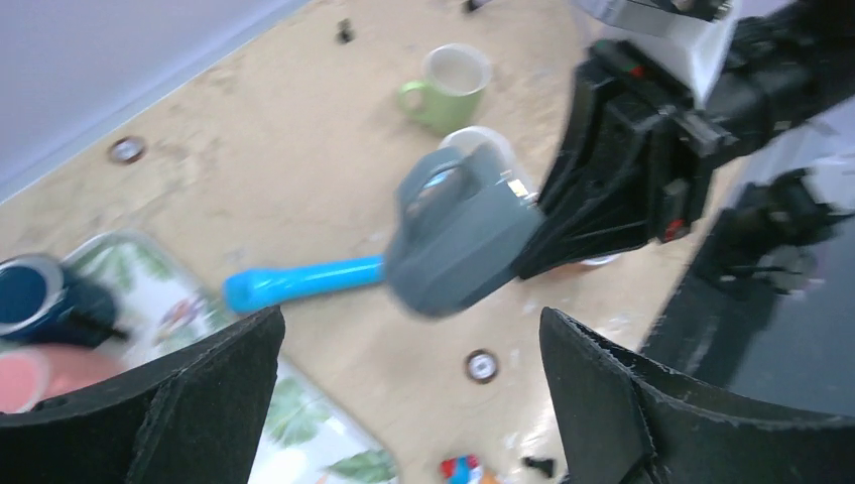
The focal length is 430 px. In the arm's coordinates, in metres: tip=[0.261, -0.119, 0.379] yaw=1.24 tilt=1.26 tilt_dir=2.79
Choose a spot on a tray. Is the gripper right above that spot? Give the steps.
Tray: at (316, 448)
Where the gripper would land: (395, 399)
Gap right in the image ≈ -0.081 m
Gap up in the image ≈ -0.050 m
Image right, in the arm's axes = (cos(yaw), sin(yaw)) = (cos(1.24), sin(1.24)) = (0.325, 0.946)
Image up, in the arm's axes = (-sin(yaw), cos(yaw)) = (-0.946, 0.325)
Move = gap right × image right + gap up × image up = -0.081 × (0.325, 0.946) + (-0.050) × (-0.946, 0.325) = (0.021, -0.093) m
Goal = tip + move = (0.261, -0.119) + (0.021, -0.093) = (0.282, -0.212) m
Length of the move = √(0.021² + (-0.093)²) = 0.095 m
Lined up (within 0.02 m)? 0.095 ≥ 0.02, so no
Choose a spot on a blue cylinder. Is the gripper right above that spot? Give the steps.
Blue cylinder: at (259, 287)
Where the gripper would land: (395, 399)
Gap right in the image ≈ -0.151 m
Gap up in the image ≈ 0.108 m
Image right, in the arm's axes = (cos(yaw), sin(yaw)) = (cos(1.24), sin(1.24)) = (0.325, 0.946)
Image up, in the arm's axes = (-sin(yaw), cos(yaw)) = (-0.946, 0.325)
Move = gap right × image right + gap up × image up = -0.151 × (0.325, 0.946) + 0.108 × (-0.946, 0.325) = (-0.151, -0.108) m
Goal = tip + move = (0.261, -0.119) + (-0.151, -0.108) = (0.110, -0.227) m
Length of the move = √((-0.151)² + (-0.108)²) = 0.186 m
Lined up (within 0.02 m)? 0.186 ≥ 0.02, so no
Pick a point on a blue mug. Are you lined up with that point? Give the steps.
Blue mug: at (57, 308)
Where the gripper would land: (395, 399)
Gap right in the image ≈ -0.313 m
Gap up in the image ≈ 0.067 m
Image right, in the arm's axes = (cos(yaw), sin(yaw)) = (cos(1.24), sin(1.24)) = (0.325, 0.946)
Image up, in the arm's axes = (-sin(yaw), cos(yaw)) = (-0.946, 0.325)
Move = gap right × image right + gap up × image up = -0.313 × (0.325, 0.946) + 0.067 × (-0.946, 0.325) = (-0.165, -0.274) m
Goal = tip + move = (0.261, -0.119) + (-0.165, -0.274) = (0.096, -0.393) m
Length of the move = √((-0.165)² + (-0.274)²) = 0.320 m
Lined up (within 0.02 m)? 0.320 ≥ 0.02, so no
